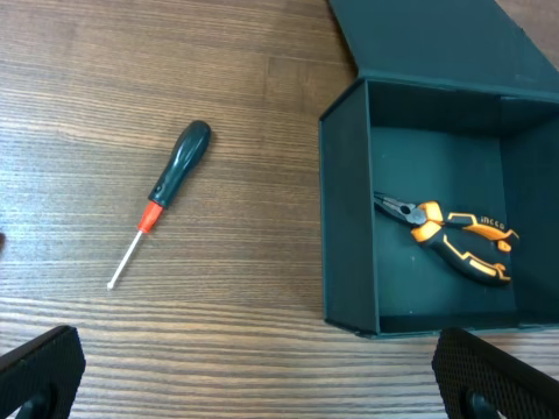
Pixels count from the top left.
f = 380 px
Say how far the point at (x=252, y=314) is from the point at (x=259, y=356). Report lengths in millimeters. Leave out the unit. 33
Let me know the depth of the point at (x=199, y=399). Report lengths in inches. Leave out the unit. 11.1
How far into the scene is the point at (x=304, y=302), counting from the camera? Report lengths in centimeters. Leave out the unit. 31.6
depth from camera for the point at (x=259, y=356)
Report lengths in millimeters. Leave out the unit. 299
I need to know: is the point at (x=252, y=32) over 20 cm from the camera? yes
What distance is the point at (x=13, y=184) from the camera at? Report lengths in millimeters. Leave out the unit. 269
